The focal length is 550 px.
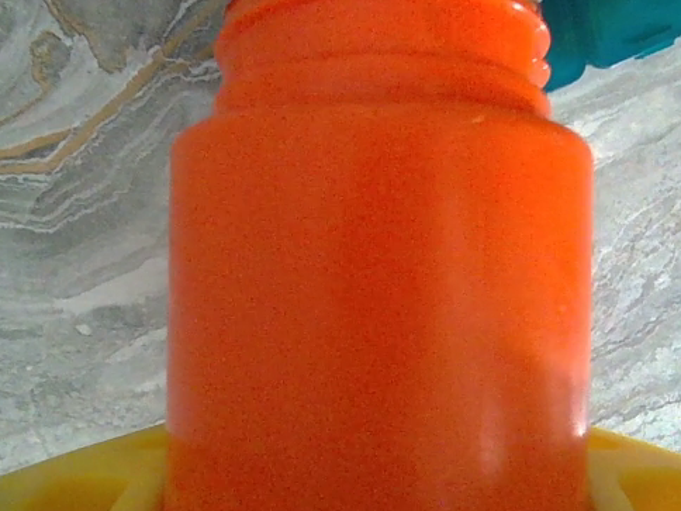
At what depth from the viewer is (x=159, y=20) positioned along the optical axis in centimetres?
10.6

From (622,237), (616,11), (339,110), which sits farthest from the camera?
(622,237)

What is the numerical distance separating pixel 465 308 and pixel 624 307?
0.120 metres

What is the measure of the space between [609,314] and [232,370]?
0.129 m

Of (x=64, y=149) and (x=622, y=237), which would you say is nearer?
(x=64, y=149)

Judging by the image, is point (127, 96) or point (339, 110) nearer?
point (339, 110)

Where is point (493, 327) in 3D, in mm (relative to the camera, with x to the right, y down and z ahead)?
(15, 7, 55)

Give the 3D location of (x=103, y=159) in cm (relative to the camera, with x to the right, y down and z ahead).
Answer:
(-4.8, -1.9, 11.3)

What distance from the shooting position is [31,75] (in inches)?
4.15

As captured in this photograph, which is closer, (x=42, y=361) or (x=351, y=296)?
(x=351, y=296)

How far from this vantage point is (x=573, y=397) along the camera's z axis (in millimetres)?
61

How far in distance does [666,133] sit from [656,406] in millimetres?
86

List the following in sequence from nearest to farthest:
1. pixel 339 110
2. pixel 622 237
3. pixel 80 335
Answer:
1. pixel 339 110
2. pixel 80 335
3. pixel 622 237

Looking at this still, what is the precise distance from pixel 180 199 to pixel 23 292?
76mm

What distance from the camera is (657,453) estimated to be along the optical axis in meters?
0.069

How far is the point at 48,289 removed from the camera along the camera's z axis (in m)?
0.120

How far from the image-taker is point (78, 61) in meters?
0.106

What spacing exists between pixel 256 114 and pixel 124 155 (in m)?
0.069

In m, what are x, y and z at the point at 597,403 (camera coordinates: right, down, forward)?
(0.077, 0.044, 0.163)

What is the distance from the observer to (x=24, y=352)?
12.3cm

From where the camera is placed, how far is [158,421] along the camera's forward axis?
13.5 cm

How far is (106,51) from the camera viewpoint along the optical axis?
0.349 feet

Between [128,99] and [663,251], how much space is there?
140 mm
